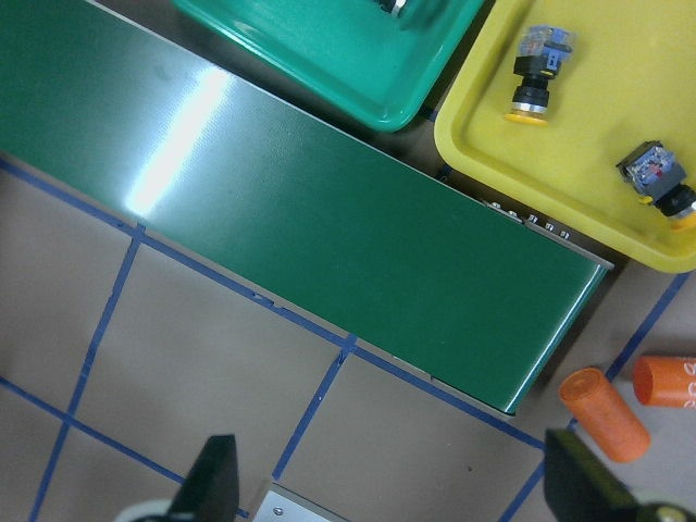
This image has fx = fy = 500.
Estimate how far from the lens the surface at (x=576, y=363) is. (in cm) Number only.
50
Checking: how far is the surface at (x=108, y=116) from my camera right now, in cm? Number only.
43
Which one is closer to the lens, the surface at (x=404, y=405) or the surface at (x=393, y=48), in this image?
surface at (x=393, y=48)
